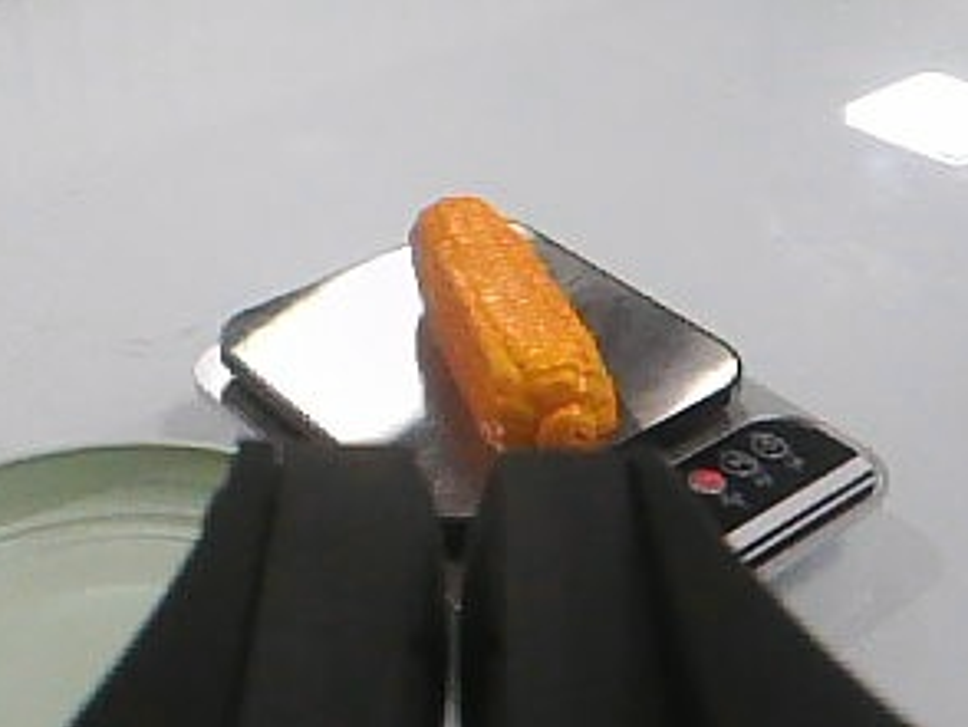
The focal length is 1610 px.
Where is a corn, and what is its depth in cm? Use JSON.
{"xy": [508, 330], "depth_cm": 48.4}
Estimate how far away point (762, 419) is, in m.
0.532
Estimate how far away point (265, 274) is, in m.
0.663
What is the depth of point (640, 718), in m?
0.089
